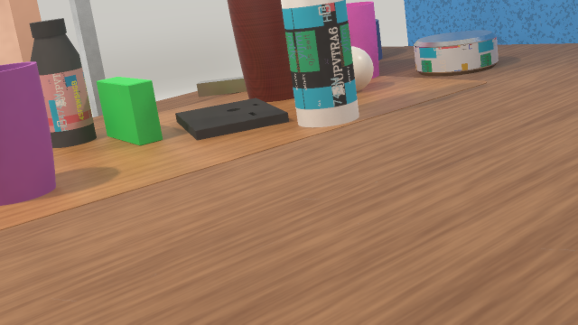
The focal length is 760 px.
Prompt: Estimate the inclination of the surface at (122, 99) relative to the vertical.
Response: 0°

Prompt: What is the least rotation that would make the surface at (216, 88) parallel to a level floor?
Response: 90°

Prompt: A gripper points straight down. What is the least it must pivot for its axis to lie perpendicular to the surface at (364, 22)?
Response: 89°

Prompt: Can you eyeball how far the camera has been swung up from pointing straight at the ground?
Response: 76°

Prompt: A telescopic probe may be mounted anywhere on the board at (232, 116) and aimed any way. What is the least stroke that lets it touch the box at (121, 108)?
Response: 24 mm

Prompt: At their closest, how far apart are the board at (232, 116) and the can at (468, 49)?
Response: 177 mm

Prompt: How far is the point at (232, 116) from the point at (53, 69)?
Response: 162 mm

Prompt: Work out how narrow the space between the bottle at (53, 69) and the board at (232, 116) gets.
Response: 76 mm

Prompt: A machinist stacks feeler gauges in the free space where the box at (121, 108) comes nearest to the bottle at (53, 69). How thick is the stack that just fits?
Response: 10 mm

